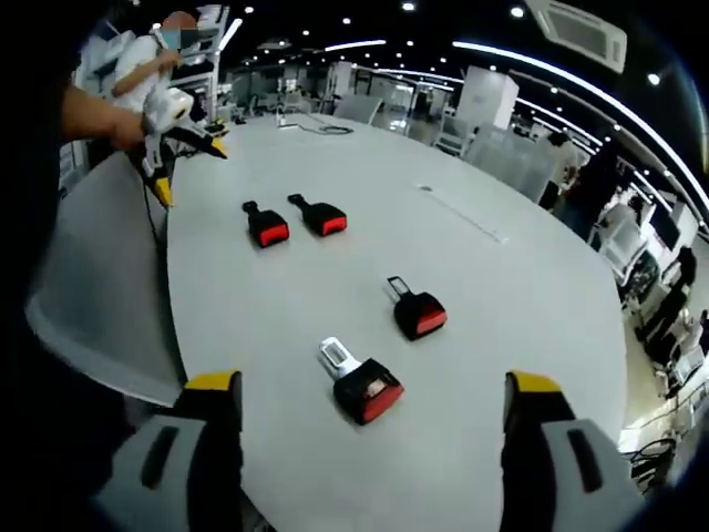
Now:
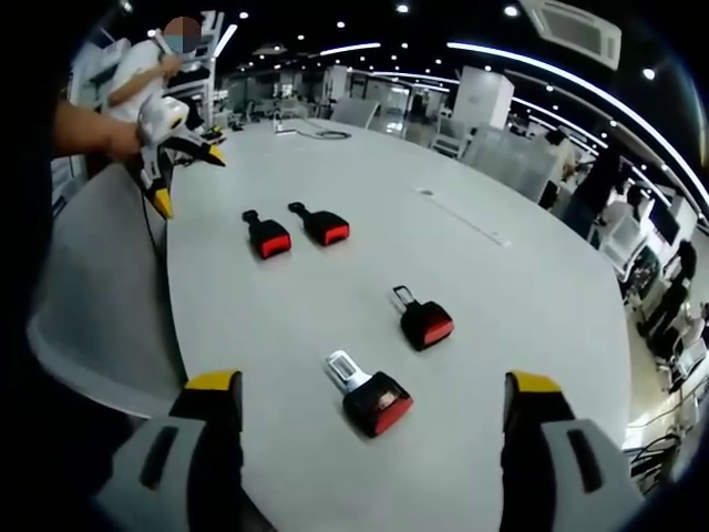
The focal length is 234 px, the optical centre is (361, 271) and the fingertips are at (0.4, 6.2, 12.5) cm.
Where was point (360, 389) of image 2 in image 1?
[350, 375]
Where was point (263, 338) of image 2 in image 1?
[259, 326]
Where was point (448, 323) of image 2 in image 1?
[441, 313]
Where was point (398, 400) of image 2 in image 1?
[388, 388]
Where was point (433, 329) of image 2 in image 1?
[426, 319]
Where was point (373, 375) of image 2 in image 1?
[364, 361]
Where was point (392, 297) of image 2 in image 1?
[386, 287]
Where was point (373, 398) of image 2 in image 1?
[363, 385]
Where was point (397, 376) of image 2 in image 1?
[388, 364]
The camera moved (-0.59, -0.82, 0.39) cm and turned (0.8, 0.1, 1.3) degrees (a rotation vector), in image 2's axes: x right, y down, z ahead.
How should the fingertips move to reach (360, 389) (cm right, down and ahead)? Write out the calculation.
In image 1: (350, 375)
Lens distortion: too large to triangulate
Depth ≈ 18.4 cm
Right of the camera ≈ -0.1 cm
Down from the camera ≈ 10.2 cm
From the fingertips = (right, down, depth) - fingertips = (-0.1, 10.2, 18.4) - (0.4, 6.2, 12.5) = (-0.5, 4.0, 5.9) cm
Between the fingers? no
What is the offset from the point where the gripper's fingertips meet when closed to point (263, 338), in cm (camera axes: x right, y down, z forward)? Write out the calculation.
In image 1: (259, 326)
Lens distortion: small
With the camera's turn undone = (259, 326) rotated by (-0.8, -0.1, -1.3) degrees = (259, 332)
Parallax in y = 332 - 338 = -6 px, too small to triangulate
Depth ≈ 23.0 cm
Right of the camera ≈ -10.7 cm
Down from the camera ≈ 7.3 cm
From the fingertips = (right, down, depth) - fingertips = (-10.7, 7.3, 23.0) - (0.4, 6.2, 12.5) = (-11.1, 1.1, 10.5) cm
Between the fingers? no
